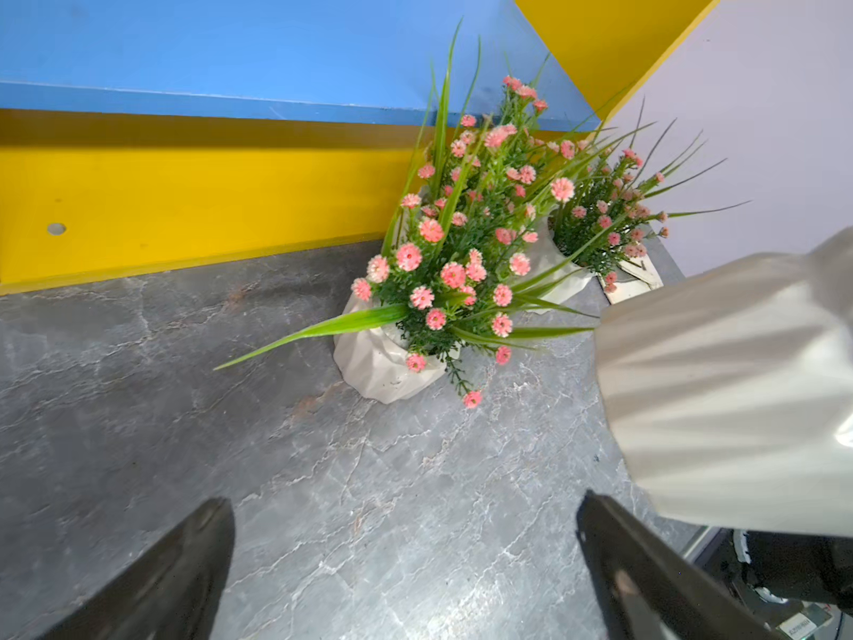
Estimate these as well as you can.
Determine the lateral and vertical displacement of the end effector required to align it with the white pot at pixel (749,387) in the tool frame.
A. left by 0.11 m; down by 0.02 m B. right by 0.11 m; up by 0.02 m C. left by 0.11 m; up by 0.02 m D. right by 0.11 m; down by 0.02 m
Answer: B. right by 0.11 m; up by 0.02 m
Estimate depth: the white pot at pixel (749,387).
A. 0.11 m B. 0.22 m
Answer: A. 0.11 m
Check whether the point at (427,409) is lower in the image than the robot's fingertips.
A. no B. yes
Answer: A. no
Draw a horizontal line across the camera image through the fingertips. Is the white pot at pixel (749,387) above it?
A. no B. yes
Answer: B. yes
